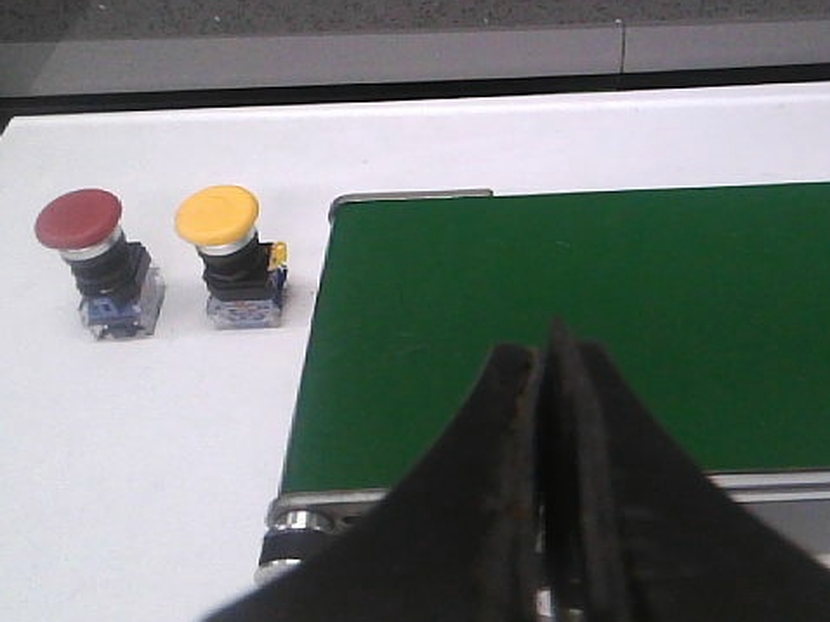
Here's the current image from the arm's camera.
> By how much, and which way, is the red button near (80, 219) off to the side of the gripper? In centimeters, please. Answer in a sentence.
To be in line with the red button near (80, 219), the fingertips should slide 21.0 centimetres to the left.
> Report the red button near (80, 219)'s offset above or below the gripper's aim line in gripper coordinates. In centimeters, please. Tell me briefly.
Go 7.4 centimetres down.
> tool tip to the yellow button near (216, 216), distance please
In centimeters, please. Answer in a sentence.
The separation between the fingertips and the yellow button near (216, 216) measures 32.5 centimetres.
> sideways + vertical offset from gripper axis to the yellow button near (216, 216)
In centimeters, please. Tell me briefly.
Shift 14.9 centimetres to the left and 7.3 centimetres down.
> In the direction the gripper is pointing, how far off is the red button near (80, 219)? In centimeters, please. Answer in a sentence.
The axial distance from the jaws to the red button near (80, 219) is 27.9 centimetres.
